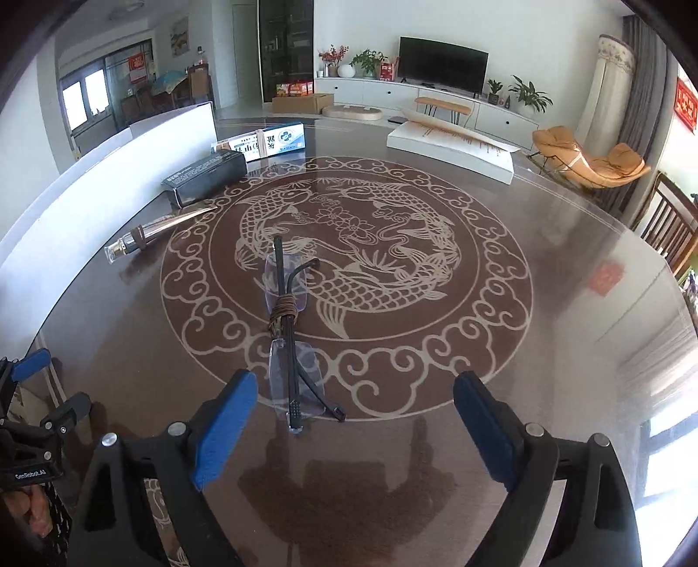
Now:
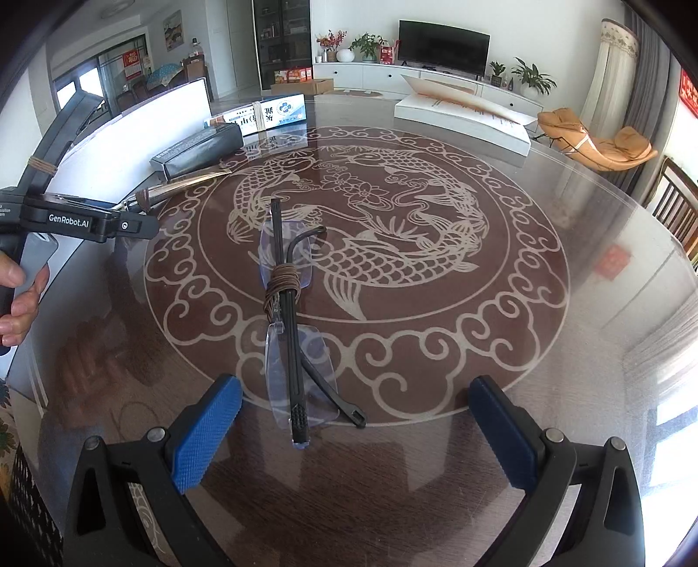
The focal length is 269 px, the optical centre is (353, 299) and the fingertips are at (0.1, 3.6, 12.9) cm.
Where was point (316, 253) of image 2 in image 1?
[310, 282]
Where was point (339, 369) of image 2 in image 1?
[326, 377]
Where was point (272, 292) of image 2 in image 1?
[276, 316]
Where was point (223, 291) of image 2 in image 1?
[233, 311]
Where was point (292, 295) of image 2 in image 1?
[291, 319]
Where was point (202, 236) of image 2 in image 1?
[212, 261]
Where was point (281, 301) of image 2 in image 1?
[282, 323]
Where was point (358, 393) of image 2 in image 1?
[340, 395]
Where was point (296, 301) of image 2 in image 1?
[294, 322]
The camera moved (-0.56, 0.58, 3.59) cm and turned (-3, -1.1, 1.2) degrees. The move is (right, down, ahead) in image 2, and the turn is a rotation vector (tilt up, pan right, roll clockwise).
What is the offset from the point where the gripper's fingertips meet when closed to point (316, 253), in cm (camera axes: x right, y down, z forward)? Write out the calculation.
In image 1: (310, 282)
Lens distortion: small
Corrected for the turn = (310, 282) rotated by (3, 1.1, -1.2) degrees = (315, 269)
Parallax in y = 269 − 253 = 16 px
Pixels from centre = 269 − 299 = -30 px
Depth = (focal length × move down − pixels from centre × move ahead) ÷ parallax = (269 × 0.58 − (-30) × 3.59) ÷ 16 = (156.02 − (-107.7)) ÷ 16 = 263.72 ÷ 16 = 16.5 cm
Right of the camera = (x − centre x) × depth ÷ focal length = (316 − 353) × 16.5 ÷ 269 = -2.3 cm
Down from the camera = (y − centre y) × depth ÷ focal length = (253 − 299) × 16.5 ÷ 269 = -2.8 cm
From the fingertips = (right, down, depth) − fingertips = (-2.3, -2.8, 16.5) − (0.1, 3.6, 12.9) = (-2.4, -6.4, 3.6) cm
Would closing now pinch that exact spot? no
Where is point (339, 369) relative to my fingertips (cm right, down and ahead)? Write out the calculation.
In image 1: (326, 377)
Lens distortion: small
Corrected for the turn = (326, 377) rotated by (3, 1.1, -1.2) degrees = (333, 362)
Parallax in y = 362 − 369 = -7 px, too small to triangulate
Depth by eye ≈ 12.1 cm
Right of the camera = (x − centre x) × depth ÷ focal length = (339 − 353) × 12.1 ÷ 269 = -0.6 cm
Down from the camera = (y − centre y) × depth ÷ focal length = (369 − 299) × 12.1 ÷ 269 = 3.1 cm
From the fingertips = (right, down, depth) − fingertips = (-0.6, 3.1, 12.1) − (0.1, 3.6, 12.9) = (-0.7, -0.5, -0.8) cm
Would closing now pinch that exact spot? yes
